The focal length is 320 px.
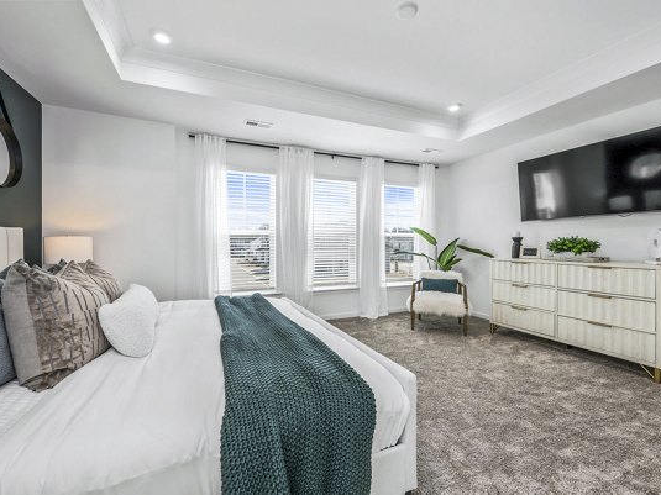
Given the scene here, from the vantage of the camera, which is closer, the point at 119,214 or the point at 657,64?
the point at 657,64

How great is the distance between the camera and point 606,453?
5.66 feet

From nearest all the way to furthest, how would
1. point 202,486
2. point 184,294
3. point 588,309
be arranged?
1. point 202,486
2. point 588,309
3. point 184,294

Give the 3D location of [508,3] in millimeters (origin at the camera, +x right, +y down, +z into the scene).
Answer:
(1160, -1598, 2096)

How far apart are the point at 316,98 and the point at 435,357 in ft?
9.22

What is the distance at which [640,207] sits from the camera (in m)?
3.02

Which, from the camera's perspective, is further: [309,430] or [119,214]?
[119,214]

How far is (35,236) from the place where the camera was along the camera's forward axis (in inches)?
113

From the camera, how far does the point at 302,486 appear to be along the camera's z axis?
1018 millimetres

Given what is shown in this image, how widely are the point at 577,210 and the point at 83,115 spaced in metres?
5.24

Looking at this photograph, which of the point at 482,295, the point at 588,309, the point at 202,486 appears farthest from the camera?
the point at 482,295

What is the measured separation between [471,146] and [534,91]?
1166 millimetres

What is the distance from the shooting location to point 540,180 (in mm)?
3837

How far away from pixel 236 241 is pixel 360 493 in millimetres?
3425

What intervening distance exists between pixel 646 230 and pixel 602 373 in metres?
1.48

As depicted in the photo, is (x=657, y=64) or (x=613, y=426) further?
(x=657, y=64)

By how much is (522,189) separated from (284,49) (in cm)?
328

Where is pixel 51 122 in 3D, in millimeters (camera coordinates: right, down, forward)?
(-2681, -1196, 3010)

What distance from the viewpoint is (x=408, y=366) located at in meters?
2.91

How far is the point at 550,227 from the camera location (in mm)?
3919

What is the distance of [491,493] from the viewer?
4.76 feet

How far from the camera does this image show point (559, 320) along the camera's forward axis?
11.0ft

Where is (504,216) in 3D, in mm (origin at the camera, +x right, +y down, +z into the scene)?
(2406, -426, 4439)
